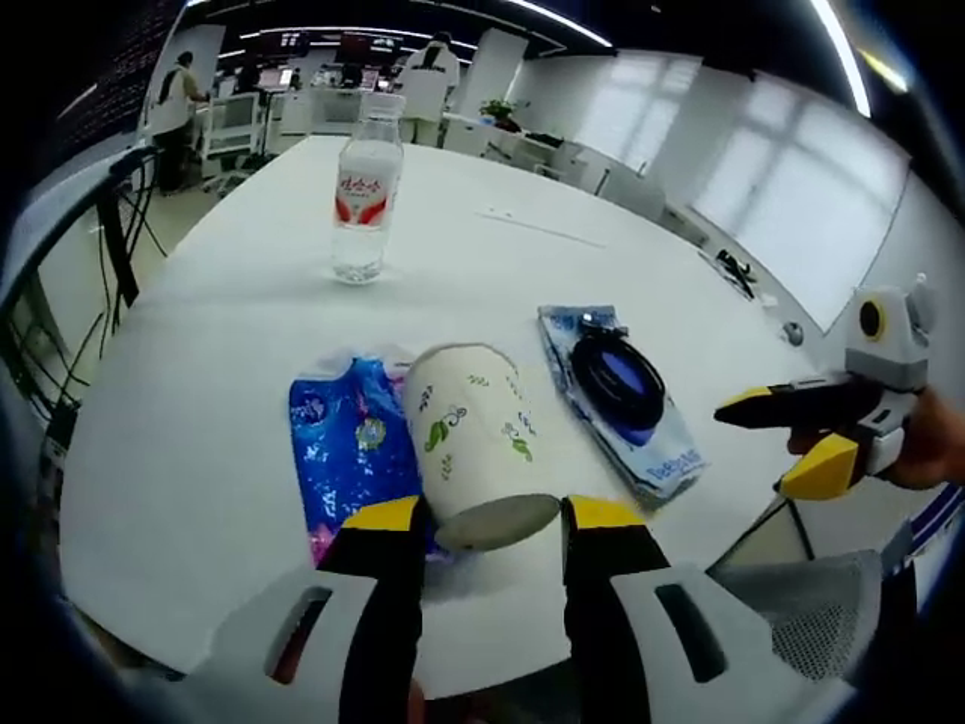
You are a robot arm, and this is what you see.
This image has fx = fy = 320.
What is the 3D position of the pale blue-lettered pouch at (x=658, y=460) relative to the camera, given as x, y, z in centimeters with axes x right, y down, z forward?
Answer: [13.7, 8.4, 23.2]
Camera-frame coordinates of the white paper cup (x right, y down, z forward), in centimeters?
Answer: [-0.3, 3.8, 11.2]
